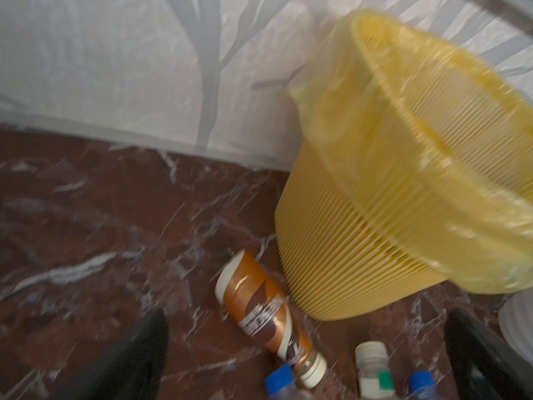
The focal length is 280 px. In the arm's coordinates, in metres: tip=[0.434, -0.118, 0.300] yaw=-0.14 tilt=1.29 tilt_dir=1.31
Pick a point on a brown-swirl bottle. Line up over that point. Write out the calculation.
Brown-swirl bottle: at (268, 315)
Where the gripper would land: below the image
Gap right in the image: about 0.052 m
Gap up in the image: about 0.085 m
Image right, in the arm's axes = (cos(yaw), sin(yaw)) = (cos(-0.14), sin(-0.14)) = (0.990, -0.140)
Image up, in the arm's axes = (-sin(yaw), cos(yaw)) = (0.140, 0.990)
Move = gap right * image right + gap up * image up = 0.052 * (0.990, -0.140) + 0.085 * (0.140, 0.990) = (0.063, 0.077) m
Target = tip + move = (0.434, -0.118) + (0.063, 0.077) = (0.497, -0.041) m
Length of the move = sqrt(0.063^2 + 0.077^2) = 0.099 m
Lined up already (within 0.02 m)? 0.099 >= 0.02, so no
